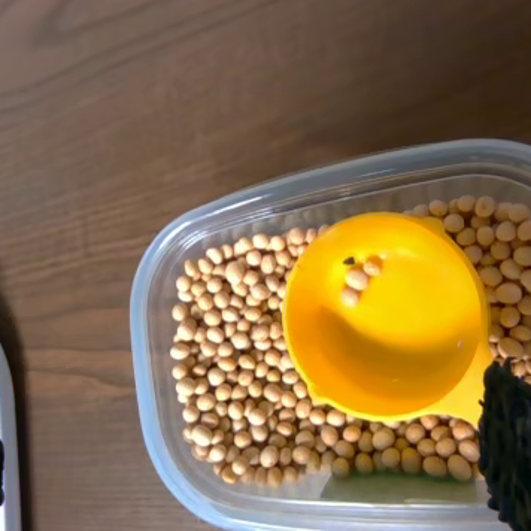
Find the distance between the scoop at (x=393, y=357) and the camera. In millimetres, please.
It's 171 millimetres away.
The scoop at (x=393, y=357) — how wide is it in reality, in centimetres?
I'd say 6.4 centimetres.
